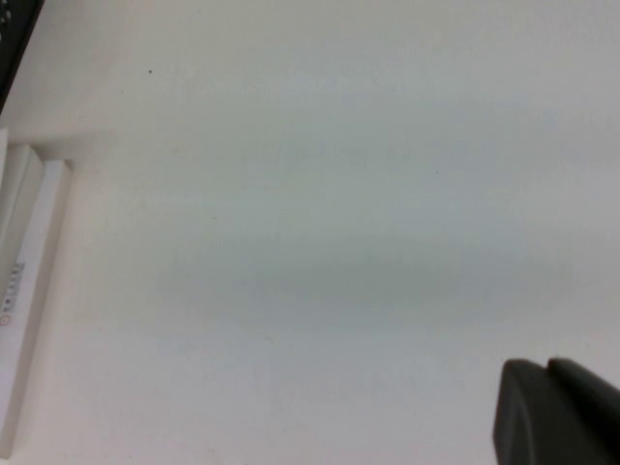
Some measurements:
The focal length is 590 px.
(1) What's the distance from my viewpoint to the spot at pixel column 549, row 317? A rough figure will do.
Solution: approximately 13 in
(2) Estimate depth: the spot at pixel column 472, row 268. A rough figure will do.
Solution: approximately 14 in
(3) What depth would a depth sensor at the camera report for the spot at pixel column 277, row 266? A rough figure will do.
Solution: approximately 14 in
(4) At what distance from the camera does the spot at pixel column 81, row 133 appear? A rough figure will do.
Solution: approximately 16 in
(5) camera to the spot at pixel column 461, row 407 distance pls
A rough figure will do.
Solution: approximately 13 in
